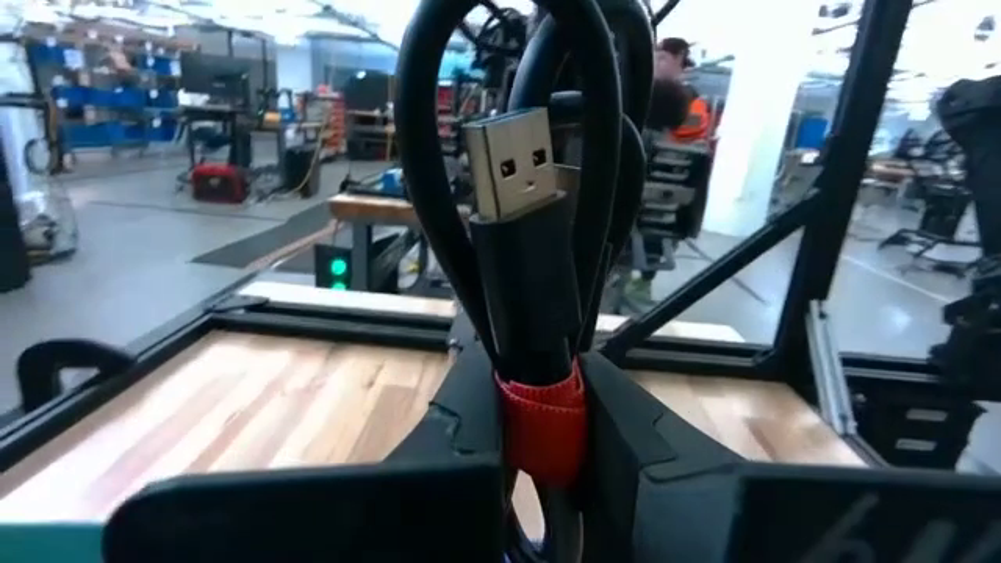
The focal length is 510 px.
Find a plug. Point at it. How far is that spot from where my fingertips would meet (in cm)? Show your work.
Where the fingertips would meet: at (550, 374), depth ≈ 11.0 cm
Plug: at (509, 143), depth ≈ 8.1 cm
Ahead = object depth − fingertip depth = 8.1 − 11.0 = -2.9 cm
Right of the fingertips ≈ -0.9 cm
Down from the fingertips ≈ -4.2 cm
Distance = √(ahead² + right² + down²) = √((-2.9)² + (-0.9)² + (-4.2)²) = 5.2 cm
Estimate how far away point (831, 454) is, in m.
0.490
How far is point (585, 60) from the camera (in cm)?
8.2
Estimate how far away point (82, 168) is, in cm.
512.3
